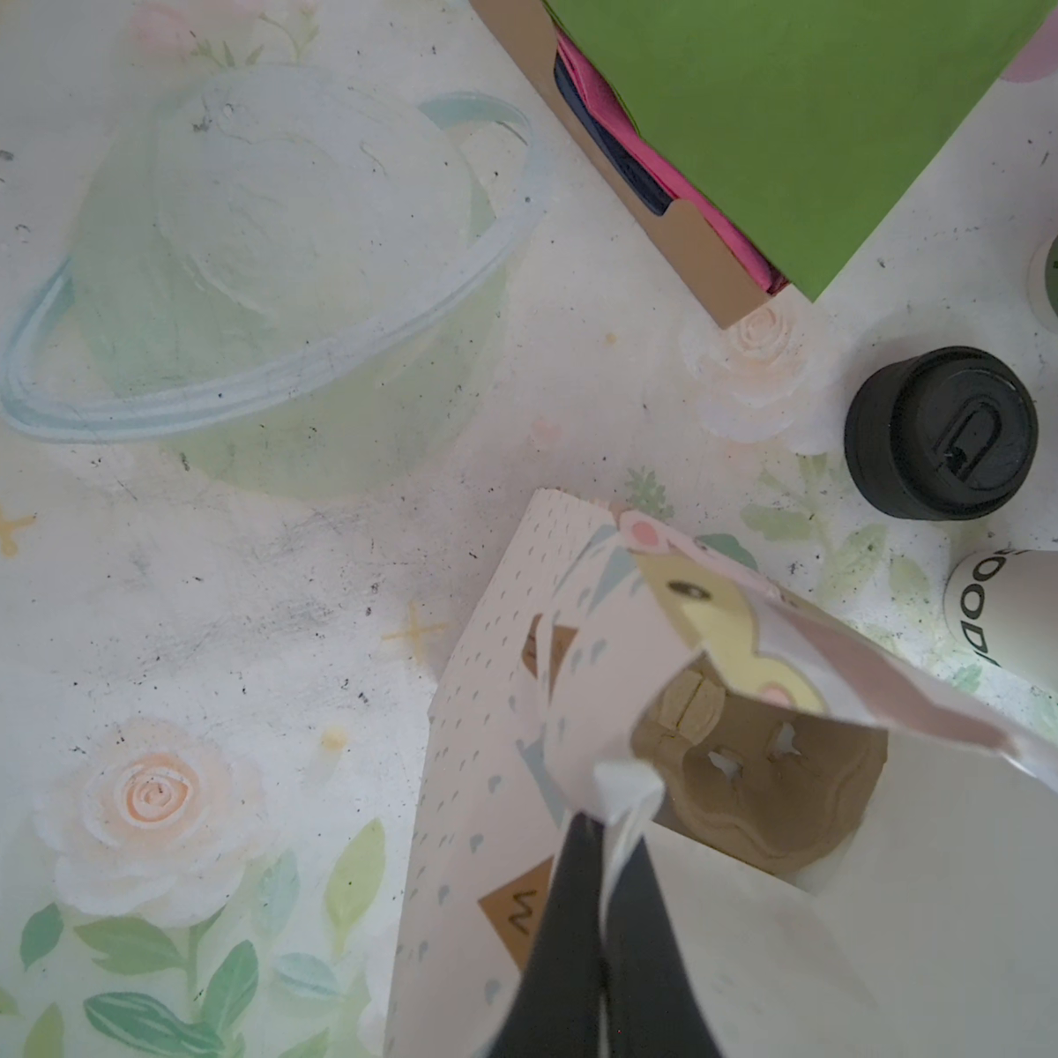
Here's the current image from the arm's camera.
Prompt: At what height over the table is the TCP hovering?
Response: 9.0 inches

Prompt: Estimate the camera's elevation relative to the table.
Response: 12.6 inches

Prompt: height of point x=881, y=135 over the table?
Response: 2.2 inches

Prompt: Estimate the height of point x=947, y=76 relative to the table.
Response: 2.2 inches

